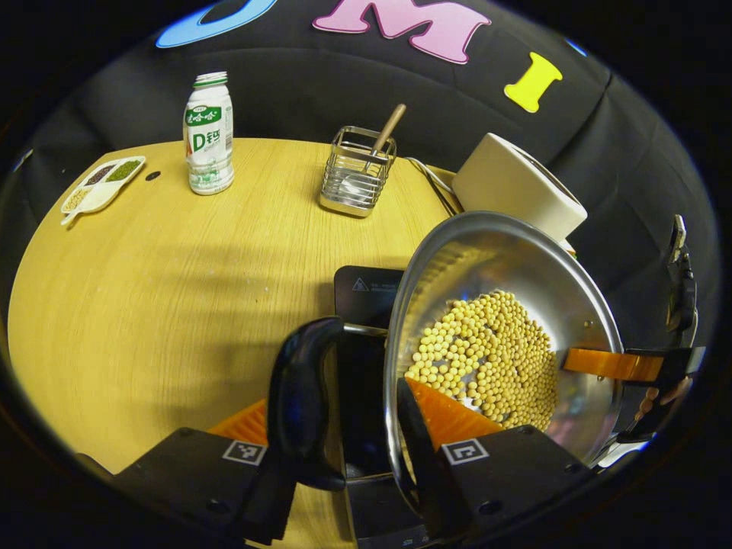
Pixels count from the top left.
* **point 295,114 distance from lens:** 39.3cm.
* **Distance (point 295,114, point 308,153):** 13.0cm.
* **point 174,229 camera range:** 22.3cm.
* **point 476,294 camera depth:** 22.1cm.
* **deeper object, point 159,200 vs point 255,165:** Point 255,165.
